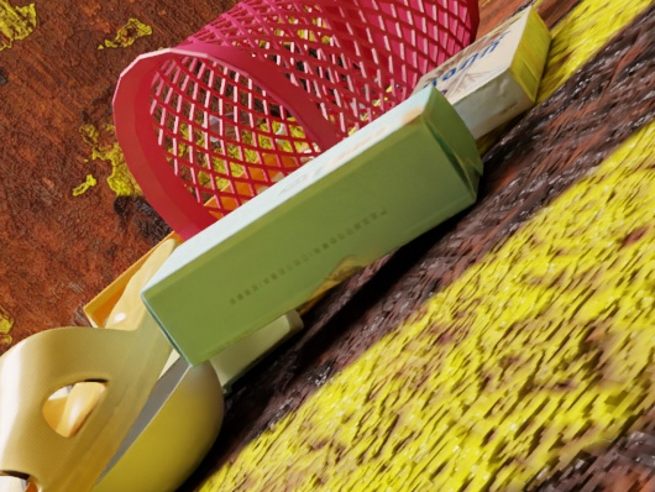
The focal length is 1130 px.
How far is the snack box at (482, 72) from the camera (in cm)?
64.8
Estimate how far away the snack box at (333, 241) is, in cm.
57.2
